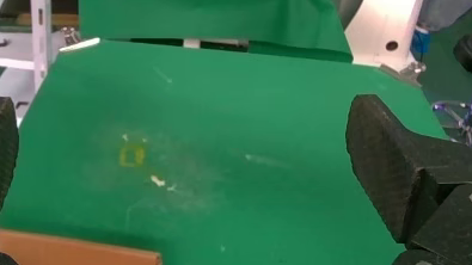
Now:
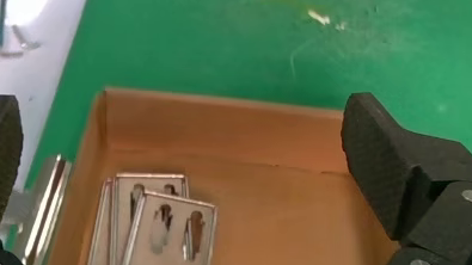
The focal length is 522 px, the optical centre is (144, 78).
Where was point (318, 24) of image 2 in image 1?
[155, 186]
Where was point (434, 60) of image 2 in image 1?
[227, 214]
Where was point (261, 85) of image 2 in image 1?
[103, 228]
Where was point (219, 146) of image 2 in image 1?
out of view
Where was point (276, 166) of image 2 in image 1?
out of view
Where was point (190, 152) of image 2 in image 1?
out of view
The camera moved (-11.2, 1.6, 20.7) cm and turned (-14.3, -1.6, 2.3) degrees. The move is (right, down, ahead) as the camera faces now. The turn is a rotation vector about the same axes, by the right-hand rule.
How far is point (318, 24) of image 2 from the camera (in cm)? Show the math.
In image 1: (155, 186)
Lens distortion: small
Corrected for the turn = (155, 186) rotated by (14.3, 1.6, -2.3) degrees = (171, 53)
Shift in x = 171 - 318 = -147 px
Pixels from centre = 171 - 144 = 27 px
Depth = (focal length · move right - pixels from centre · move ahead) / shift = (522 · (-11.2) - 27 · 20.7) / (-147) = (-5846.4 - 558.9) / (-147) = -6405.3 / (-147) = 43.6 cm
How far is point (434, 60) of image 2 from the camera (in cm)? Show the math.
In image 1: (227, 214)
Lens distortion: small
Corrected for the turn = (227, 214) rotated by (14.3, 1.6, -2.3) degrees = (242, 78)
Shift in x = 242 - 434 = -192 px
Pixels from centre = 242 - 144 = 98 px
Depth = (focal length · move right - pixels from centre · move ahead) / shift = (522 · (-11.2) - 98 · 20.7) / (-192) = (-5846.4 - 2028.6) / (-192) = -7875 / (-192) = 41.0 cm
